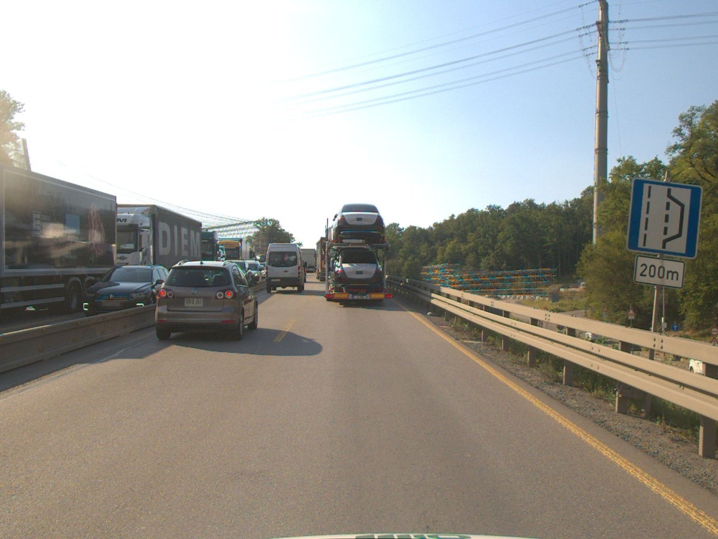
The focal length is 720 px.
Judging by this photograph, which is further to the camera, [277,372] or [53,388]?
[277,372]

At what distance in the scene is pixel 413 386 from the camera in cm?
954

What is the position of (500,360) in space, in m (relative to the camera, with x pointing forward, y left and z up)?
(12.70, -2.48, -1.53)

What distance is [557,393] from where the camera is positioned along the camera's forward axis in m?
9.37

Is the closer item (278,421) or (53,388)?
(278,421)

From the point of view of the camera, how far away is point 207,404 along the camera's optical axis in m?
8.13

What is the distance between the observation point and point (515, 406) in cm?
822

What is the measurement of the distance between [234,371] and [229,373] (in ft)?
0.97

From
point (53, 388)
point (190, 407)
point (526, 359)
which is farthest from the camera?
point (526, 359)

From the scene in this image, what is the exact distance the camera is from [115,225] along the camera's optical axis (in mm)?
26282

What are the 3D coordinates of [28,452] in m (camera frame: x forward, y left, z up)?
(6.07, 2.74, -1.44)

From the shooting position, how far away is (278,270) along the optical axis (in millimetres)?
39218

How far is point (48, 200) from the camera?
67.2 feet

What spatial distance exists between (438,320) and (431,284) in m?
5.03

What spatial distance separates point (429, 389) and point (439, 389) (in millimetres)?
189

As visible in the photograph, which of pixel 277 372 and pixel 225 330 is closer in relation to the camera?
pixel 277 372

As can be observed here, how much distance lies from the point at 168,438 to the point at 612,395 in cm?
522

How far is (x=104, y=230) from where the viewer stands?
2512cm

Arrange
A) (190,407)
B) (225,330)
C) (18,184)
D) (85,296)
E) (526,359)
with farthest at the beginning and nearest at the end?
(85,296), (18,184), (225,330), (526,359), (190,407)

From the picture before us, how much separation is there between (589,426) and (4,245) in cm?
1517

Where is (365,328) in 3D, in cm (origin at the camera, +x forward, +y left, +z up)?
(1822, -16, -140)

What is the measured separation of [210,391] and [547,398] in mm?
4110

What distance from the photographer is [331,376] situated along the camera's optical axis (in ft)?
33.6
